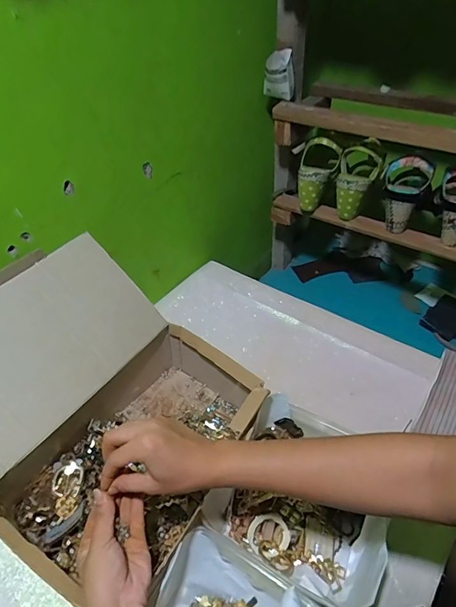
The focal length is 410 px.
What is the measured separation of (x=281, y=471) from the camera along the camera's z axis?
38.1 centimetres

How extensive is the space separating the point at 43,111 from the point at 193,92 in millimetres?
310

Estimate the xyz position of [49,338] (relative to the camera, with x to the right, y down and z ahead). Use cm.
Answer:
(-24.7, 4.8, 56.8)

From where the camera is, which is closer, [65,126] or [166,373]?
[65,126]

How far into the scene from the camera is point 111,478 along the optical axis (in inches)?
15.95

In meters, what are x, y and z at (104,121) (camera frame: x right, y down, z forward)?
(-0.182, -0.268, 0.602)

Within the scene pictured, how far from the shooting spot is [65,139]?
0.564 m

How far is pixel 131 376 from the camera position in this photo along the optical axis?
650mm

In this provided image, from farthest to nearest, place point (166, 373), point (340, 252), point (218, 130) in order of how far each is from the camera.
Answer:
point (340, 252) > point (218, 130) > point (166, 373)

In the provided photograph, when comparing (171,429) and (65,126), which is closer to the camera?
(171,429)

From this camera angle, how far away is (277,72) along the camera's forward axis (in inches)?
31.04

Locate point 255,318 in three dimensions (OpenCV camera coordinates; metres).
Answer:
(0.054, 0.029, 0.801)

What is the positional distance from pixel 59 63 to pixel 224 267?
1.616 feet

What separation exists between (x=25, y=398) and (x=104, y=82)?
44.6 cm

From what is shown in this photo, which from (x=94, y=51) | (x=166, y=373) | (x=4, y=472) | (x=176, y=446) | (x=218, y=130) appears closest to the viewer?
(x=176, y=446)

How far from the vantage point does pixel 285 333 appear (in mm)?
769

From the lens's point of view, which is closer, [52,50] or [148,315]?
[52,50]

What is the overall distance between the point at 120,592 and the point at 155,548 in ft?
0.417

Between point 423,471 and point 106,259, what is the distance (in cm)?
49.6

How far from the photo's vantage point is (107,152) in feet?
2.057

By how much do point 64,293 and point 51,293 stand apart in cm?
1.7

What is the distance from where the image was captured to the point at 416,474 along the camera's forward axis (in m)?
0.336

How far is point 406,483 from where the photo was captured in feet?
1.109
